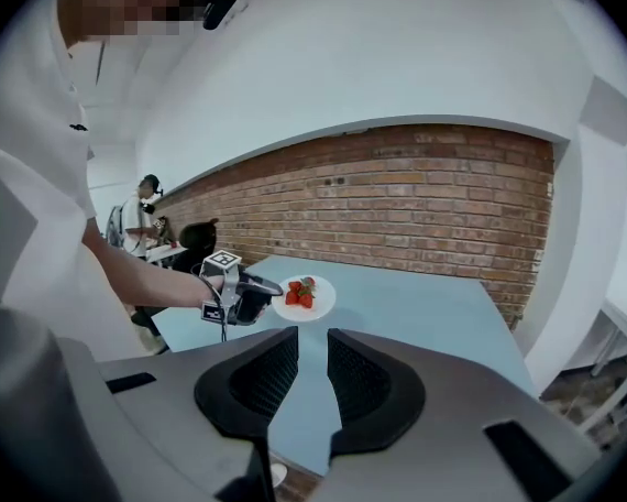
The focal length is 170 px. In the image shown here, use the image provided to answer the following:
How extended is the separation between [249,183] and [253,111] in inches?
18.19

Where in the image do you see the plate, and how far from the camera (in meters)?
(326, 293), 0.408 meters

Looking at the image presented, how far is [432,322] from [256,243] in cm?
112.3

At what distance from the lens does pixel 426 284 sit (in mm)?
626

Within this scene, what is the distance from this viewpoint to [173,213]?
1874mm

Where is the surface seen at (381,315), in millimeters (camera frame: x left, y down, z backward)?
(-218, 209, -499)

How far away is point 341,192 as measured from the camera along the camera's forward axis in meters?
0.794

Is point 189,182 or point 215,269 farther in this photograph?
point 189,182

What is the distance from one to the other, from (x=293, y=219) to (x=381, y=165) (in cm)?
56.2

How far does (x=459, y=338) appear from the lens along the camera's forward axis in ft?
1.140

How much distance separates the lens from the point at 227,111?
80.6 cm

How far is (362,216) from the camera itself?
0.782 meters

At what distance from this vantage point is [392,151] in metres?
0.624

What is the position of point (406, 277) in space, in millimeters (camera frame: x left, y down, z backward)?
(-423, 125, -699)

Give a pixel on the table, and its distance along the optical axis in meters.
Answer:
(422, 317), 0.457 meters

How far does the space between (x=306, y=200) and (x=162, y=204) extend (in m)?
2.681

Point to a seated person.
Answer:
(145,216)

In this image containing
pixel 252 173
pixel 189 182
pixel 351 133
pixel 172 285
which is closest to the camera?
pixel 172 285

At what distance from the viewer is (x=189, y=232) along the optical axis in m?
0.801

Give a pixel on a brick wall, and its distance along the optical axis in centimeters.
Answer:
[443,202], 58.8 centimeters

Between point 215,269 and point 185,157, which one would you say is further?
point 185,157
